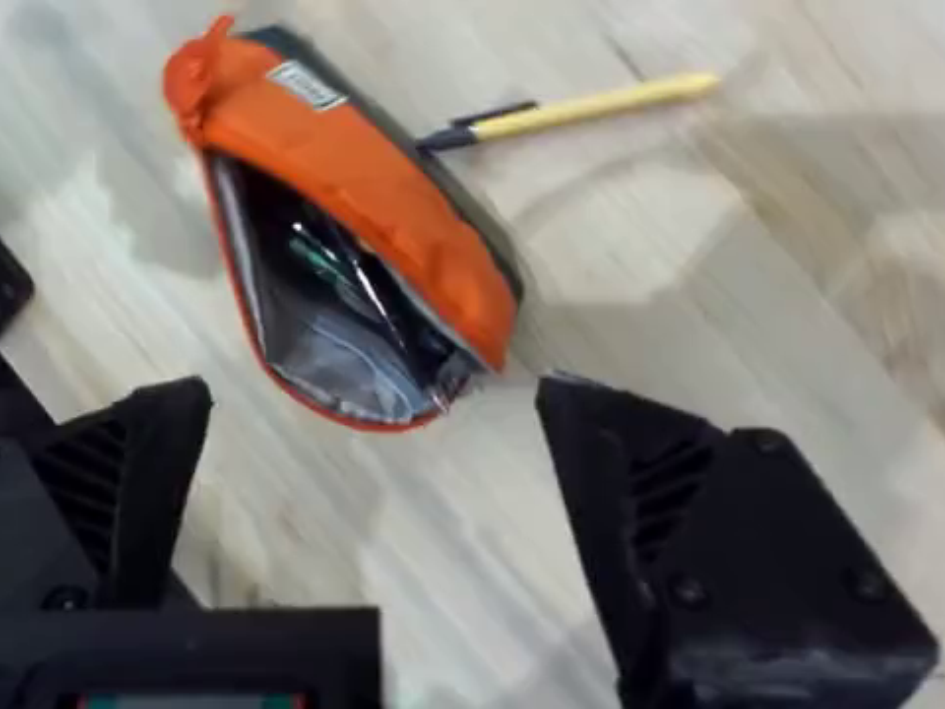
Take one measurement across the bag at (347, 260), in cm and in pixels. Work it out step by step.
Actual span ≈ 21.4 cm
Edge pixels: (165, 65), (463, 385)
Span in pixels = √((463 - 165)² + (385 - 65)²) = 437 px
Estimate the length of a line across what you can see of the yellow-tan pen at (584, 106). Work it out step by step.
Actual span ≈ 14.3 cm
Edge pixels: (421, 140), (720, 79)
Span in pixels = √((720 - 421)² + (140 - 79)²) = 305 px
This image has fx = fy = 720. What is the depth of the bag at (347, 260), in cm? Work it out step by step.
Depth = focal length × actual span / span in pixels = 720 × 21.4 / 437 = 35.3 cm
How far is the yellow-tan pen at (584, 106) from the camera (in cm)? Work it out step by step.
Depth = focal length × actual span / span in pixels = 720 × 14.3 / 305 = 33.8 cm
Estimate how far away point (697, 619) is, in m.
0.092
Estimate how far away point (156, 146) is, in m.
0.449
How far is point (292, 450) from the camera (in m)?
0.471
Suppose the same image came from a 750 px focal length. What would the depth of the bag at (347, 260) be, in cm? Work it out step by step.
Depth = focal length × actual span / span in pixels = 750 × 21.4 / 437 = 36.7 cm
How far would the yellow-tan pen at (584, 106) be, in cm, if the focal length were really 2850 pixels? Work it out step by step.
Depth = focal length × actual span / span in pixels = 2850 × 14.3 / 305 = 133.6 cm
